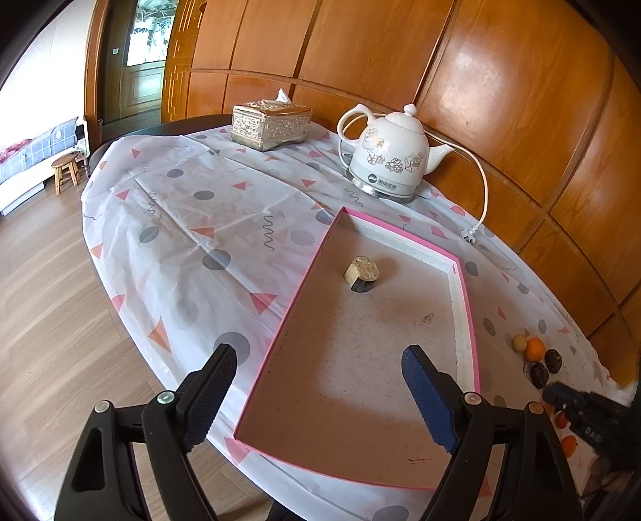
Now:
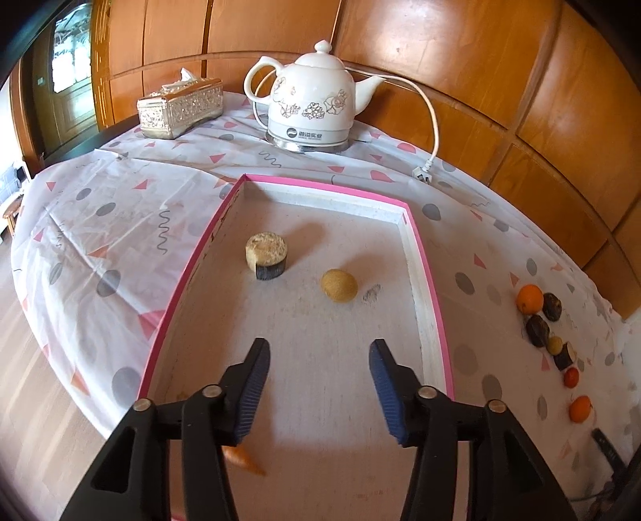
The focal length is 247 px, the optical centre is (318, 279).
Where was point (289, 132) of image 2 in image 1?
[370, 177]
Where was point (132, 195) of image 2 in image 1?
[231, 191]
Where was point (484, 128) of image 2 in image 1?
[523, 203]
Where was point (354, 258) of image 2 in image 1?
[417, 291]
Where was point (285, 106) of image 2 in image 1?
[372, 154]
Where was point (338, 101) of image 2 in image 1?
[416, 161]
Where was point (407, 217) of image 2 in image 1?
[456, 269]
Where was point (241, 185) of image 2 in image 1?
[339, 214]
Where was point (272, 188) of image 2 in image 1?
[361, 223]
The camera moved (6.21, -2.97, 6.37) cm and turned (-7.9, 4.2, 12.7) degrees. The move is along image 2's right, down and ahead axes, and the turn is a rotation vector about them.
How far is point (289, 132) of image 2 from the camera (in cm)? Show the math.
In image 1: (370, 177)
Lens distortion: too large to triangulate
Estimated depth ≈ 33.6 cm
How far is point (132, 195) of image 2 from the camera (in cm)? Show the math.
In image 1: (231, 191)
Lens distortion: too large to triangulate
Estimated depth ≈ 24.2 cm
